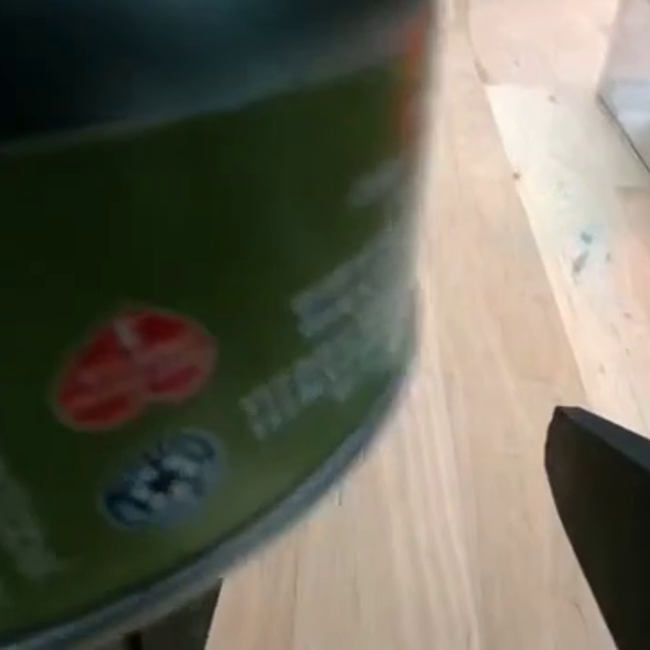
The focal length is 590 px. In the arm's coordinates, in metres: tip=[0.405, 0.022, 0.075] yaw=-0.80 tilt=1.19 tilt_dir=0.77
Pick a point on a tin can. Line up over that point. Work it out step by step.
Tin can: at (2, 286)
Where the gripper would land: (373, 605)
Error right in the picture ≈ -0.038 m
Error up in the picture ≈ -0.033 m (measured in the arm's xy plane; from this camera angle, the point appears above the landing spot)
Picture right, in the arm's axes = (cos(yaw), sin(yaw)) = (cos(-0.80), sin(-0.80)) = (0.697, -0.717)
Picture up, in the arm's axes = (-sin(yaw), cos(yaw)) = (0.717, 0.697)
Move = error right × picture right + error up × picture up = -0.038 × (0.697, -0.717) + (-0.033) × (0.717, 0.697) = (-0.050, 0.004) m
Target = tip + move = (0.405, 0.022) + (-0.050, 0.004) = (0.355, 0.026) m
Length of the move = √((-0.050)² + 0.004²) = 0.050 m
Lined up already (within 0.02 m)? 0.050 ≥ 0.02, so no
